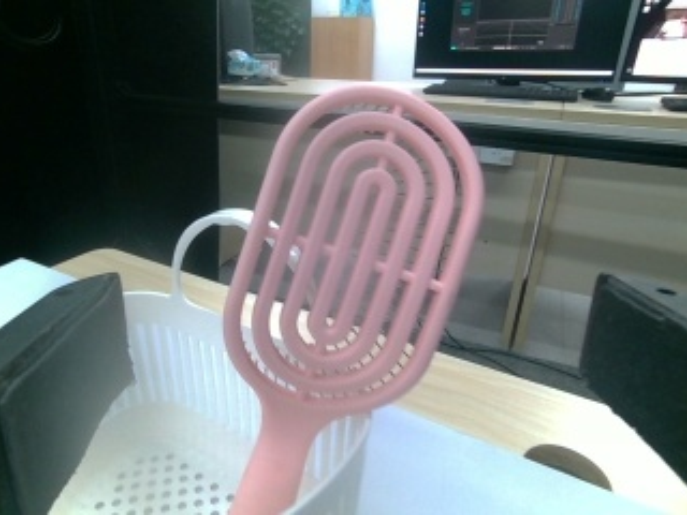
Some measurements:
- Which is closer: pixel column 1, row 305, pixel column 516, row 153?
= pixel column 1, row 305
- Need the farther of pixel column 507, row 325 and the basket at column 168, row 312 from the camera.
= pixel column 507, row 325
